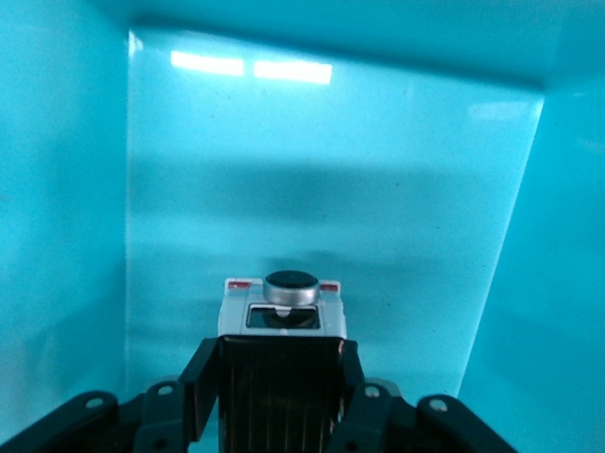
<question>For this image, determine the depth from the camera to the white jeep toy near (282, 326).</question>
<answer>13.8 centimetres</answer>
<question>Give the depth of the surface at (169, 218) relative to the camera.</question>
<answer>19.9 centimetres</answer>
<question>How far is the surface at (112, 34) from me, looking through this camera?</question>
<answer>16.0 centimetres</answer>
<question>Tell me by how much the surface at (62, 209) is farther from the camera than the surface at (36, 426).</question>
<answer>4.4 centimetres</answer>
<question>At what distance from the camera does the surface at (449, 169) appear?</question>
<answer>20.5 centimetres</answer>
